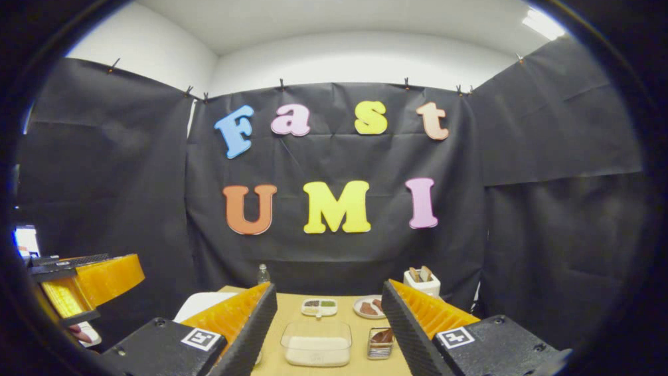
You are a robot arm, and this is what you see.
Q1. How much distance separates the camera from the divided dish at pixel (318, 305)? Give it in mm. Digits only.
A1. 815

Q2. Taking the chopstick holder at pixel (379, 345) as the closer one, how much farther is point (460, 246)? Give it in mm. Digits only.
A2. 589

Q3. Out of the toaster at pixel (423, 286) and the rice cooker at pixel (198, 303), which one is the farther away?
A3. toaster

Q4. From the camera, how far is point (370, 252)? Give it in mm. Digits only.
A4. 1062

Q5. what is distance of point (199, 72) to the camera
Give it in mm. Digits only.
A5. 1477

Q6. does the camera sit more than 1600 mm from point (452, 240)
Answer yes or no.
A6. no

Q7. How far away does point (246, 248) sit from the point where this was shot? Give it in mm. Digits only.
A7. 1078

